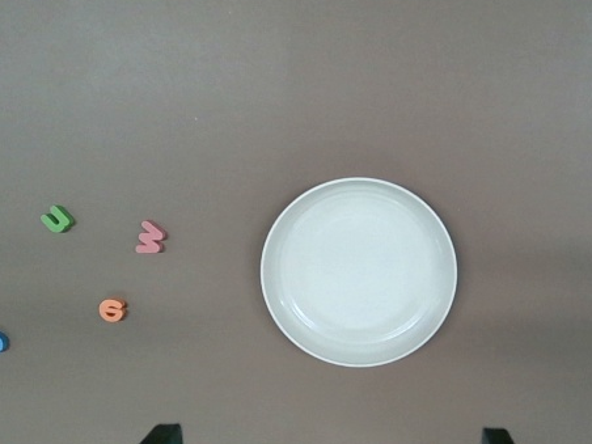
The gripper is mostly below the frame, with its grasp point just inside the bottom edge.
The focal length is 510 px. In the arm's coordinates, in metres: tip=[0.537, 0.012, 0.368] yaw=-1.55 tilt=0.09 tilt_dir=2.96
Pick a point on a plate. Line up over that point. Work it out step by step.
Plate: at (359, 259)
Spot straight below the gripper: (362, 239)
Gap right in the image ~ -0.003 m
Gap up in the image ~ -0.022 m
Image right, in the arm's axes = (cos(yaw), sin(yaw)) = (cos(-1.55), sin(-1.55)) = (0.021, -1.000)
Image up, in the arm's axes = (-sin(yaw), cos(yaw)) = (1.000, 0.021)
Move = gap right * image right + gap up * image up = -0.003 * (0.021, -1.000) + (-0.022) * (1.000, 0.021) = (-0.022, 0.003) m
Target = tip + move = (0.537, 0.012) + (-0.022, 0.003) = (0.515, 0.015) m
Length of the move = sqrt((-0.022)**2 + 0.003**2) = 0.022 m
Lined up before moving (within 0.02 m)? 0.022 >= 0.02, so no
